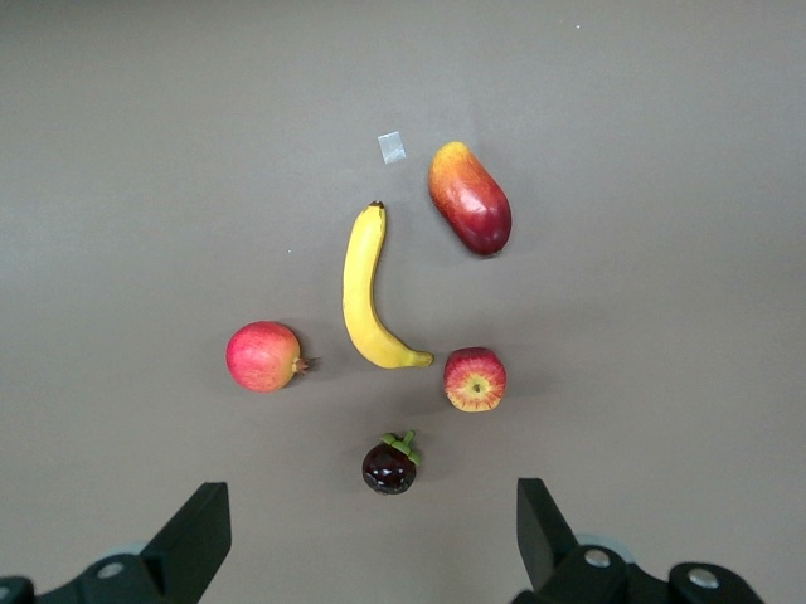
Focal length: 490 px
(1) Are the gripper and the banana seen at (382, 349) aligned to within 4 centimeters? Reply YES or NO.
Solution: YES
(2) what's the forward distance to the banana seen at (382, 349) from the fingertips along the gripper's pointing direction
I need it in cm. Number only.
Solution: 36.8
